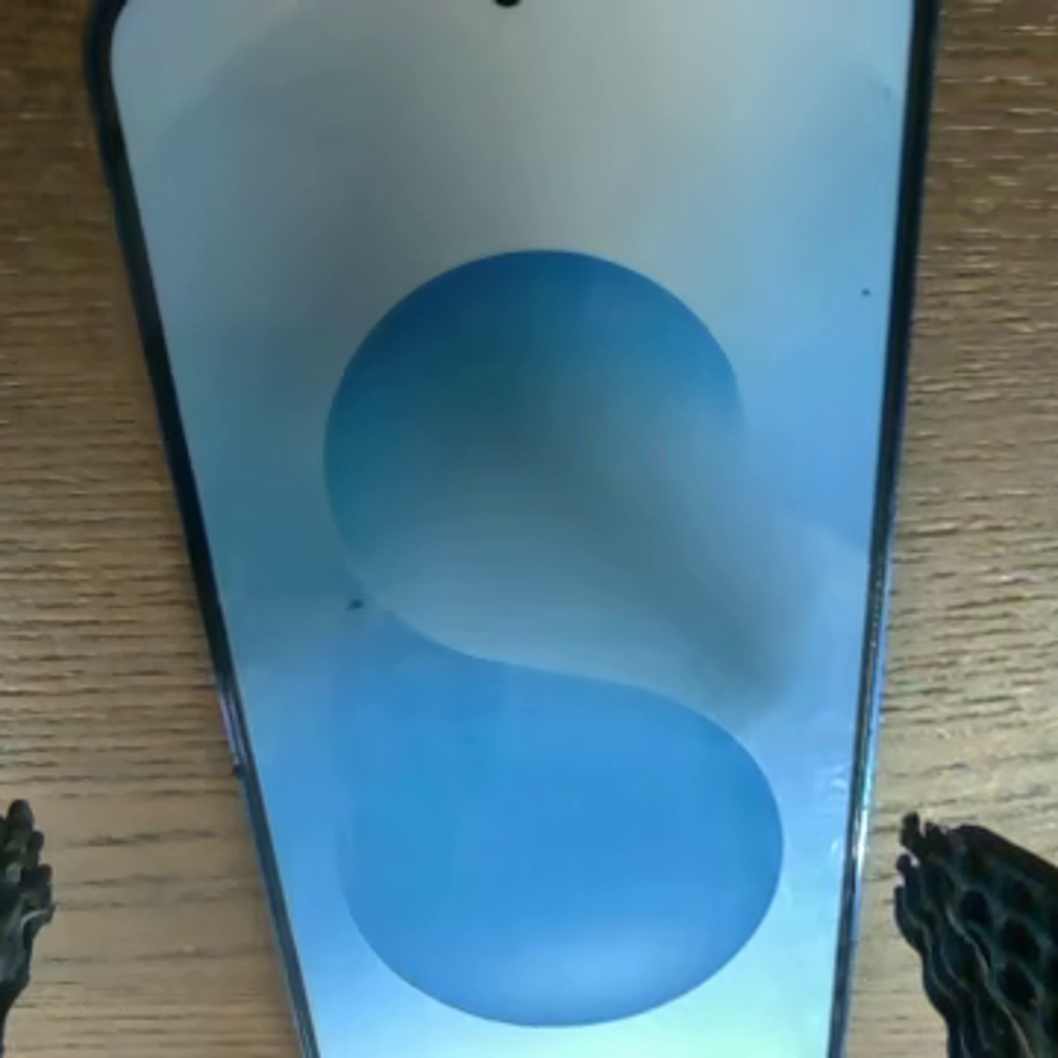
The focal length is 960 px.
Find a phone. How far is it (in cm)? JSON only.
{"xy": [521, 221], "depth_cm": 9.2}
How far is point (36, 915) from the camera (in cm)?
9.8
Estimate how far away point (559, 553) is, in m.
0.105
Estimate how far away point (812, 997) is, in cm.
12.9
